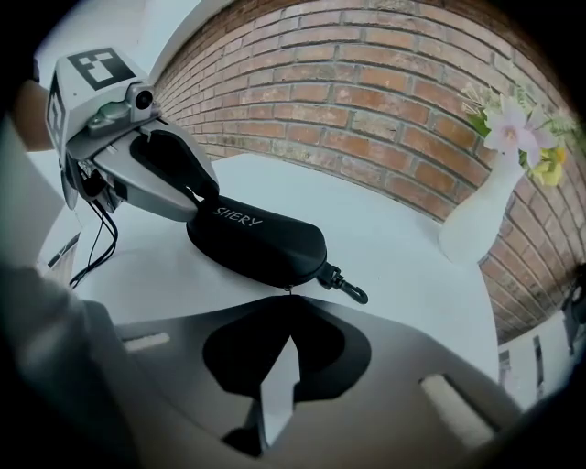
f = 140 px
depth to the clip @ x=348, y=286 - 13.8 cm
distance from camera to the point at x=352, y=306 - 12.3 cm
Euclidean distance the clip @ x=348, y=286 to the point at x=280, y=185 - 24.8 cm
